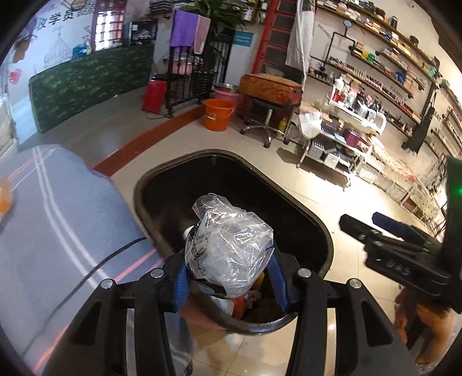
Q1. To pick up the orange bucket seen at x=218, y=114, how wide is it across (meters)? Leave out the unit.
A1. 0.258

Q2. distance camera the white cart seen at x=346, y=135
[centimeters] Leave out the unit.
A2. 114.2

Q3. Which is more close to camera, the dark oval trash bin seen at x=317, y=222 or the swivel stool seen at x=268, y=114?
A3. dark oval trash bin

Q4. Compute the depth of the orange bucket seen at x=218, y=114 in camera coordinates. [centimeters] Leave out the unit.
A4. 149.1

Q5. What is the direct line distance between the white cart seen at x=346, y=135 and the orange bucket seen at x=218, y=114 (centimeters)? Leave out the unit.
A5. 112.3

